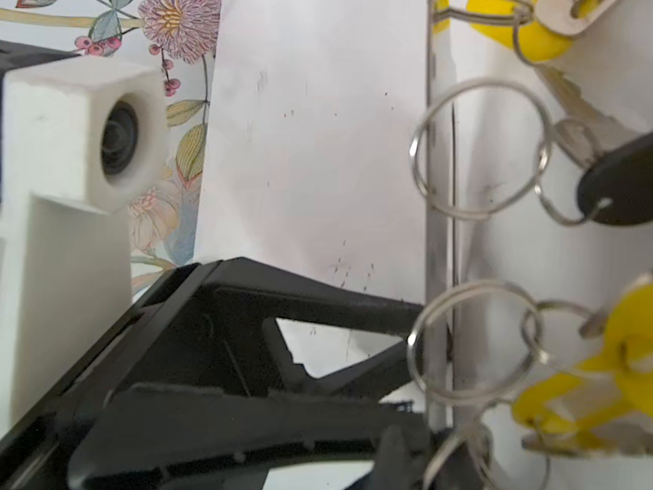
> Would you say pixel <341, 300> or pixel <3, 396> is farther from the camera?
Pixel <341, 300> is further.
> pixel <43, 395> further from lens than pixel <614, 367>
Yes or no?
Yes.
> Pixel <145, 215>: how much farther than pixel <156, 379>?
Around 48.7 centimetres deeper.
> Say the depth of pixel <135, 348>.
About 15.8 centimetres from the camera.
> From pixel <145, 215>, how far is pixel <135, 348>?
51.1 centimetres or so.
